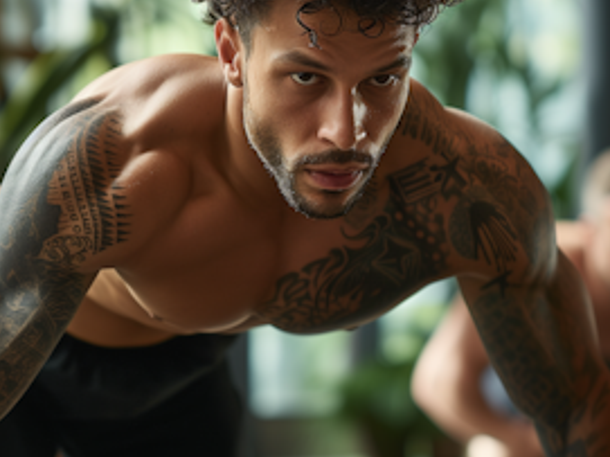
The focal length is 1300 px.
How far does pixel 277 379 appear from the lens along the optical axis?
17.4 ft

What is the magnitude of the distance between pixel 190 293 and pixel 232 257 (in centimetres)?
6

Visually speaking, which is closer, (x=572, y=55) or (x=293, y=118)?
(x=293, y=118)

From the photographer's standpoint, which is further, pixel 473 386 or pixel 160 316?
pixel 473 386

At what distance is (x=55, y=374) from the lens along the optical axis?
165 cm

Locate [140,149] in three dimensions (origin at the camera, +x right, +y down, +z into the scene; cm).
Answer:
(-15, -7, 120)

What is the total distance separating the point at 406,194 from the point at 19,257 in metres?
0.39

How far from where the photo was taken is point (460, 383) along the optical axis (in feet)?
9.22

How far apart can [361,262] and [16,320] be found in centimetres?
35

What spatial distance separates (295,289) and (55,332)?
255mm

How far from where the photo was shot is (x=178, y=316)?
1.33 metres

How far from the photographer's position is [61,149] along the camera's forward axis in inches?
46.1

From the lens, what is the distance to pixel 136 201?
1175 millimetres

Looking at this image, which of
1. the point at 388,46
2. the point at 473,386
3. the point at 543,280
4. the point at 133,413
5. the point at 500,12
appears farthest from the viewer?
the point at 500,12

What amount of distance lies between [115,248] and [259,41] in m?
0.23

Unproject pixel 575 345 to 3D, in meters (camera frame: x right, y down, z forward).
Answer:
(0.27, 0.12, 1.32)

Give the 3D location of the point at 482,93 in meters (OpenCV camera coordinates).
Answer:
(0.68, -0.51, 4.93)

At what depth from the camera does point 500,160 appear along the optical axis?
1309 millimetres

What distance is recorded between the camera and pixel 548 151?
17.0 ft

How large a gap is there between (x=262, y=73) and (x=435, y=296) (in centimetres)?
423

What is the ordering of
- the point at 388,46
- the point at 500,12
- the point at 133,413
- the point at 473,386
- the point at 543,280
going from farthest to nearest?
the point at 500,12
the point at 473,386
the point at 133,413
the point at 543,280
the point at 388,46

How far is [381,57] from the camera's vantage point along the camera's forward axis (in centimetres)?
110

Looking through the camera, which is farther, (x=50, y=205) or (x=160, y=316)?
(x=160, y=316)
